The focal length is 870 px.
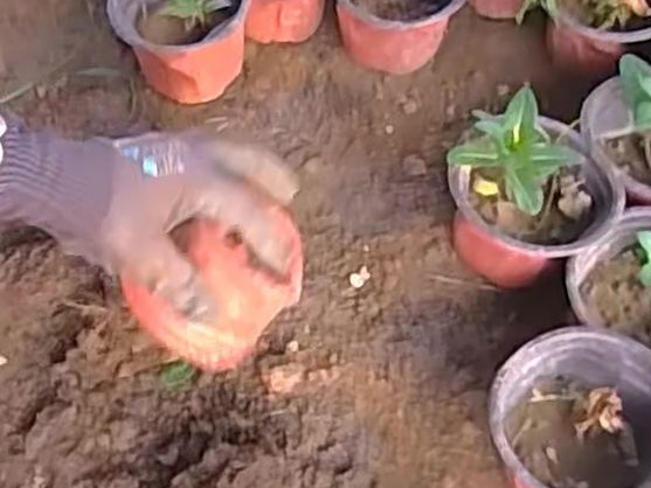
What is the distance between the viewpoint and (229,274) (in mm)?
461

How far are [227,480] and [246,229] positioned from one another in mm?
131

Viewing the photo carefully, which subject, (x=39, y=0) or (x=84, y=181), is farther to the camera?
(x=39, y=0)

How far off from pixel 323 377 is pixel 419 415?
61 mm

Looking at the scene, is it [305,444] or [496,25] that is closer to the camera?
[305,444]

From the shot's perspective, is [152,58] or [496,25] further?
[496,25]

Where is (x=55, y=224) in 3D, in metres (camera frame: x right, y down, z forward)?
(-0.131, -0.009, 0.411)

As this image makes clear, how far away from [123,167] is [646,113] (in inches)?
12.59

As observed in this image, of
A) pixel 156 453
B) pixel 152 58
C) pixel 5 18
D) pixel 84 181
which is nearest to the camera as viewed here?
pixel 84 181

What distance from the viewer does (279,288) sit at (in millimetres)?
474

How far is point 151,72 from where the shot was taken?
612mm

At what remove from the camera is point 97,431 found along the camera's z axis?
0.512 meters

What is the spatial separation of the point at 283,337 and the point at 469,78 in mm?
257

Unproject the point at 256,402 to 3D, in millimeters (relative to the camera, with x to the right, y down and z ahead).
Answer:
(-42, 94, 521)

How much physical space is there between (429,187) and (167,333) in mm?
218

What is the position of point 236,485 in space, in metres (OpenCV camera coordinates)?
(-0.047, 0.125, 0.452)

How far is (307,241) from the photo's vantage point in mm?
586

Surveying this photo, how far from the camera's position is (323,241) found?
58.2 cm

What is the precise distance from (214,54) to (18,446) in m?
0.289

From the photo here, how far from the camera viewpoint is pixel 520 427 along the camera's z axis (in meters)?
0.489

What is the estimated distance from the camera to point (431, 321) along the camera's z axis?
55.2 cm

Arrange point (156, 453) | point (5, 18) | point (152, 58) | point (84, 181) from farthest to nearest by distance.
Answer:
point (5, 18), point (152, 58), point (156, 453), point (84, 181)

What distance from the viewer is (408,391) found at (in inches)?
20.82
